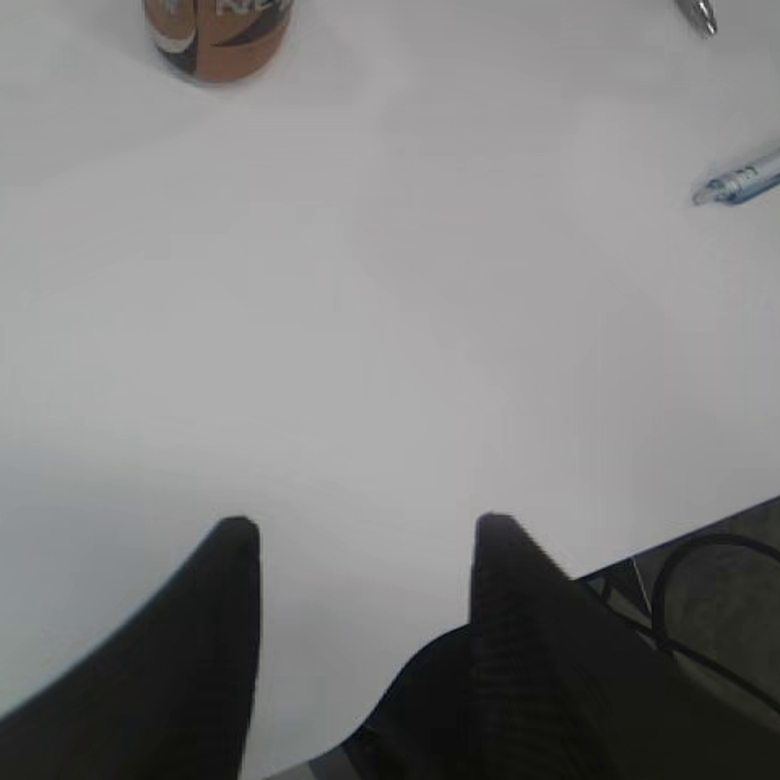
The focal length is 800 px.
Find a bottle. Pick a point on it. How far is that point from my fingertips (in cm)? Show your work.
Where the fingertips would meet: at (369, 573), depth ≈ 12.0 cm
Bottle: at (213, 39), depth ≈ 29.4 cm
Forward = object depth − fingertip depth = 29.4 − 12.0 = 17.4 cm
Right of the fingertips ≈ -5.4 cm
Down from the fingertips ≈ -15.0 cm
Straight-line distance = √(forward² + right² + down²) = √(17.4² + (-5.4)² + (-15.0)²) = 23.6 cm
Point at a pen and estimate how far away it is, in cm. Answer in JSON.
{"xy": [740, 186], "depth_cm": 37.0}
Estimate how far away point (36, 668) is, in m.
0.29
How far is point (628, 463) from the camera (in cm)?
35.2
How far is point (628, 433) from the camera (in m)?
0.35
